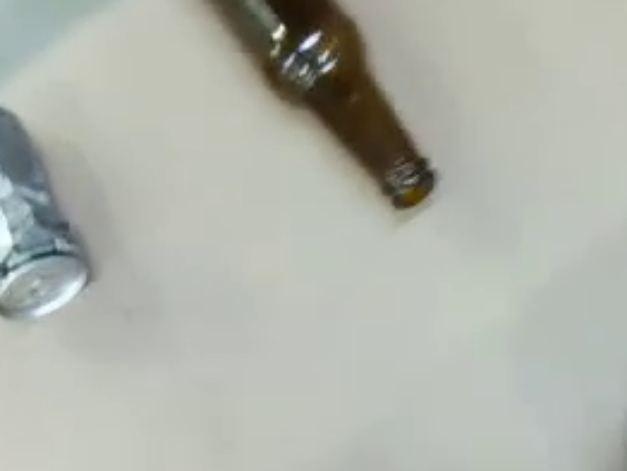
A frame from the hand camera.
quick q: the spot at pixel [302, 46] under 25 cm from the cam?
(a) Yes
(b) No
b
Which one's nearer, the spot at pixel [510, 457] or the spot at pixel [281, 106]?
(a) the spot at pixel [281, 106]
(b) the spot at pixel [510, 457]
b
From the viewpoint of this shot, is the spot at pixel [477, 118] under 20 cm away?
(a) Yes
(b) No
b
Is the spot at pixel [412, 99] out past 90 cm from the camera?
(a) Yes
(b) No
b
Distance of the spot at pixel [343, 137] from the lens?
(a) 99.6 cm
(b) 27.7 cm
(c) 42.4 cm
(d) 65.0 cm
c
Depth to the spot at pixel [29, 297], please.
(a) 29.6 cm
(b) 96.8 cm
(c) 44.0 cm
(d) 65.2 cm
c
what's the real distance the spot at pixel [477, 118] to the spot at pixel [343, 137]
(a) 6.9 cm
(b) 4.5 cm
a
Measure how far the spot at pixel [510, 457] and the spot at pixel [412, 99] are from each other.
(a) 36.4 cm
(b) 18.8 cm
b
